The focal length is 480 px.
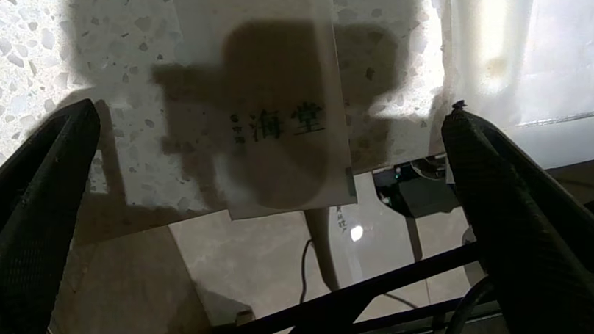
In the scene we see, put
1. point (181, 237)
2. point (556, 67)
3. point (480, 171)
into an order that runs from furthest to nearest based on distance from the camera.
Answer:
1. point (181, 237)
2. point (556, 67)
3. point (480, 171)

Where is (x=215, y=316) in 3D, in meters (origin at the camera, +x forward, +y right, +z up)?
(1.303, -0.225, -0.405)

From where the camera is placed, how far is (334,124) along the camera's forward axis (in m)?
0.14

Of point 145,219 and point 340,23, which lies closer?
point 340,23

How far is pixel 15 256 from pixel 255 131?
2.97 inches

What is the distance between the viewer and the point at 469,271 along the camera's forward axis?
22.8 centimetres

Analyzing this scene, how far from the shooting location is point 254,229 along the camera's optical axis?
117.7cm

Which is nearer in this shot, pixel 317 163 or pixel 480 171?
pixel 480 171

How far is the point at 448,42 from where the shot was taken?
0.429ft

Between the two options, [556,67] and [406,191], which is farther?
[406,191]

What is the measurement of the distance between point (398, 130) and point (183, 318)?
1086 mm

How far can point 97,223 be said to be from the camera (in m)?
0.14

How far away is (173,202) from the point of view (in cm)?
14.5

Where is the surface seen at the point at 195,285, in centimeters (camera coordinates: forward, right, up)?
(124.4, -27.0, -30.9)

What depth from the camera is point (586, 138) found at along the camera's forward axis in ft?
0.47

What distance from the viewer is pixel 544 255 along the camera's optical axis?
3.49 inches

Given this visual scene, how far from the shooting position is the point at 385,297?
225mm

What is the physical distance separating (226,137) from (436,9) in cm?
6.5

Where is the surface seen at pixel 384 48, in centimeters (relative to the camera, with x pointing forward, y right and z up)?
(13.0, 2.2, 3.2)

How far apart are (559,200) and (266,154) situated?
0.241ft

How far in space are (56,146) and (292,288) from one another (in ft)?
4.05

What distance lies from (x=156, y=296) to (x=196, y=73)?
946 millimetres

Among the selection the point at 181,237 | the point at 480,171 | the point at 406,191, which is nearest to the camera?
the point at 480,171
